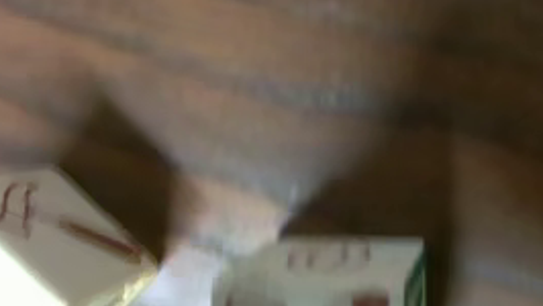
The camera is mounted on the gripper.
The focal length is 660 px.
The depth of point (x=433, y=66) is 4.8 inches.
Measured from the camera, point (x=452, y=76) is 4.8 inches away.
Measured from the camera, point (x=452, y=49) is 4.8 inches away.
